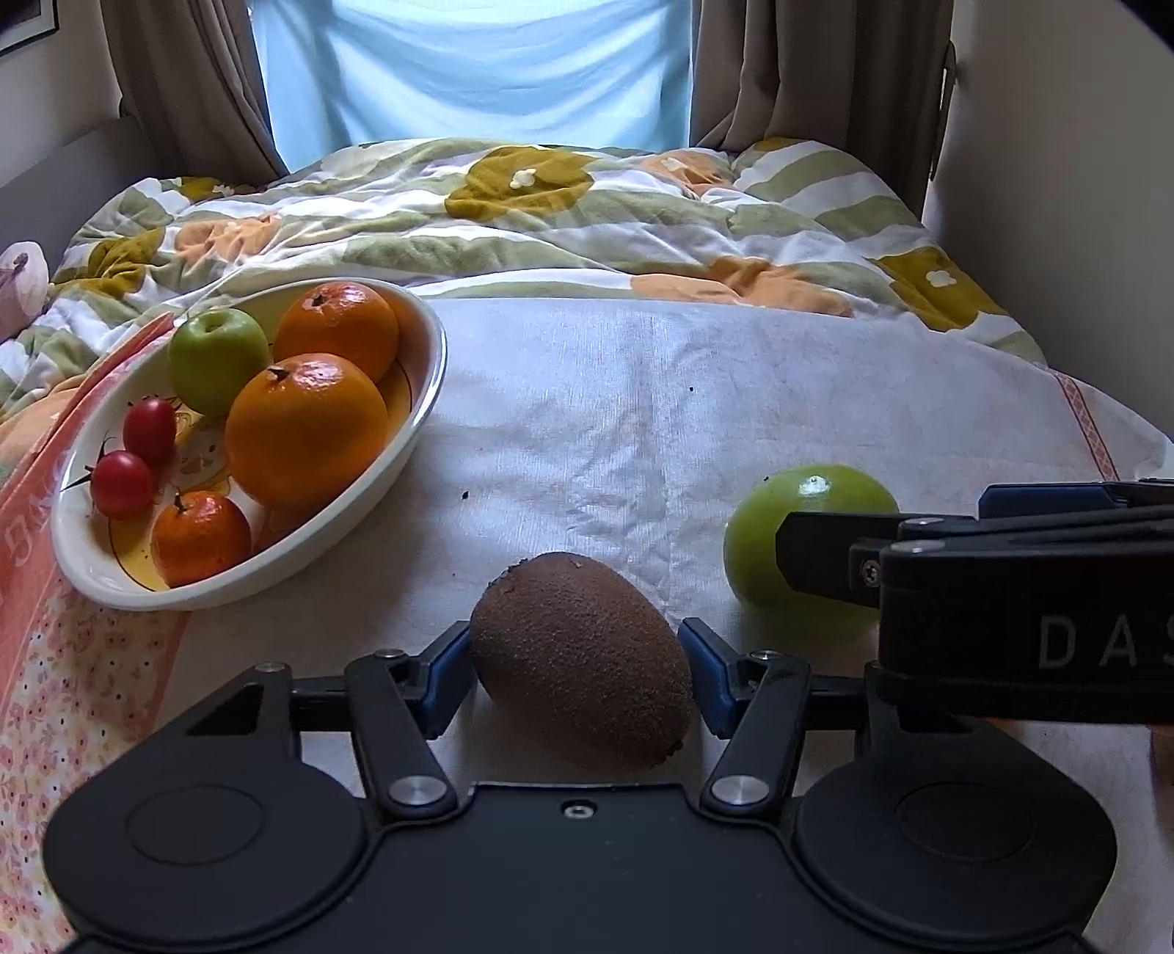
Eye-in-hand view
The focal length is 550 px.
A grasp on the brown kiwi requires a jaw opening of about 40mm.
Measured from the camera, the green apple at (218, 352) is 198mm away.
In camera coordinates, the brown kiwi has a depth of 119mm.
